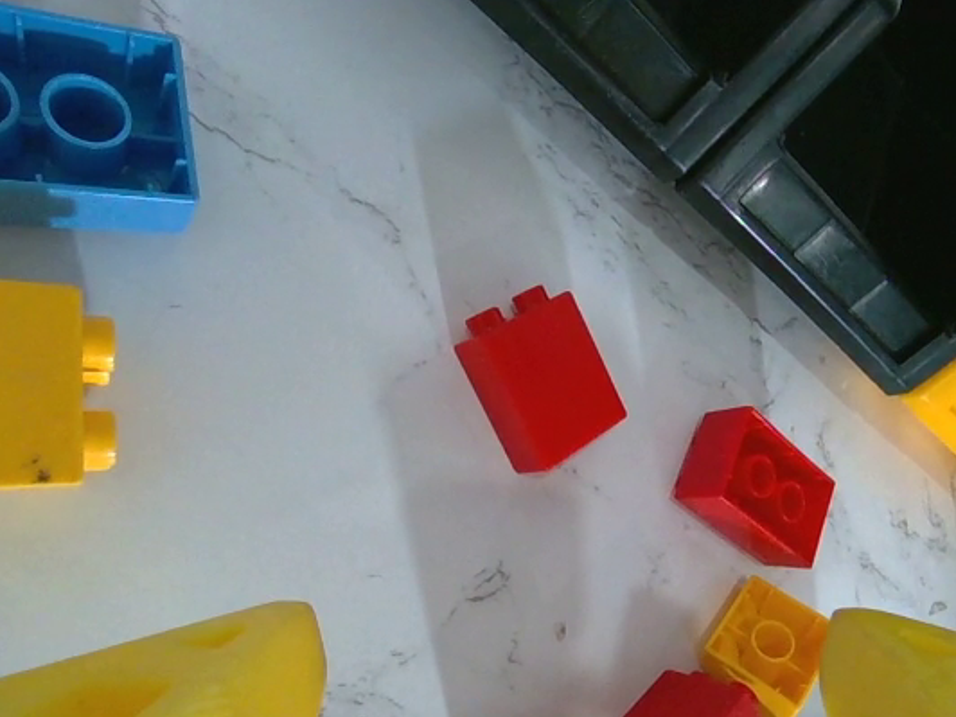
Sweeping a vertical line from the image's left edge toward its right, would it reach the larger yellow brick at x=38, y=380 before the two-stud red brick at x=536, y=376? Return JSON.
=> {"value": "yes"}
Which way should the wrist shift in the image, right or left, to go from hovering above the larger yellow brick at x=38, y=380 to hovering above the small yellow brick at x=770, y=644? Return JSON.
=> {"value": "right"}
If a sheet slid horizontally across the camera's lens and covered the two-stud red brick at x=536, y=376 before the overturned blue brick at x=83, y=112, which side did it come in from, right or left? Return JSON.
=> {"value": "right"}
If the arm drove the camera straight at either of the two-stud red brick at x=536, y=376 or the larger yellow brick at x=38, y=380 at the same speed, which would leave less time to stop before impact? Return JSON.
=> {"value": "the larger yellow brick"}
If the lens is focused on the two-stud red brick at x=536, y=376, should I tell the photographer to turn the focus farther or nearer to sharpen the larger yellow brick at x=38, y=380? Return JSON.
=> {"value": "nearer"}
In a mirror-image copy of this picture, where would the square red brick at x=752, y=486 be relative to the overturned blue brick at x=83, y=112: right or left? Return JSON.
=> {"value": "left"}
